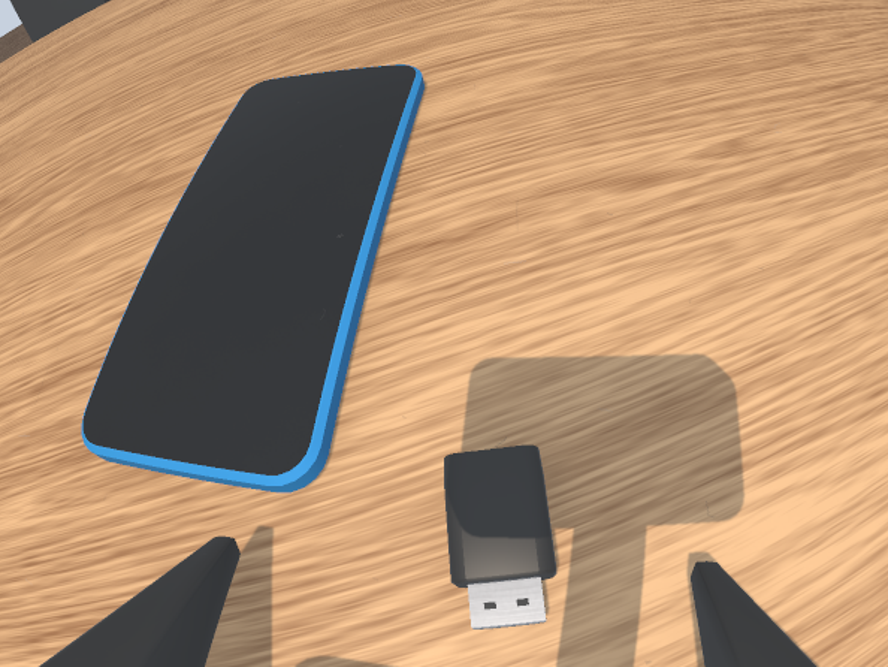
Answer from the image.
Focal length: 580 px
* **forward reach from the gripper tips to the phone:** 0.06 metres.
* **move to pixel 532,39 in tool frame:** 0.02 metres to the right / 0.09 metres up / 0.18 metres forward.
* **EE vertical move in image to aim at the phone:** Up.
